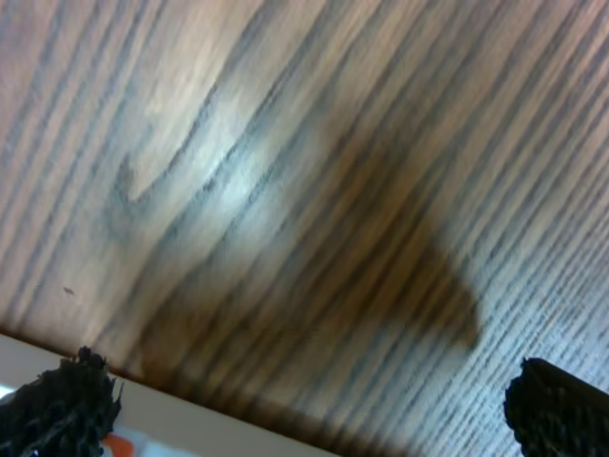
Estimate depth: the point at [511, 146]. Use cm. 10.0 centimetres.
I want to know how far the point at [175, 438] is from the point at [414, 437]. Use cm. 6.4 centimetres.
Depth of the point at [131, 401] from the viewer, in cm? 10.8 centimetres.
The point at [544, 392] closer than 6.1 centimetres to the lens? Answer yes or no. No.
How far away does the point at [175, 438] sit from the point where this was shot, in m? 0.101 metres.
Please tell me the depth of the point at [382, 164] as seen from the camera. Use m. 0.103 metres.
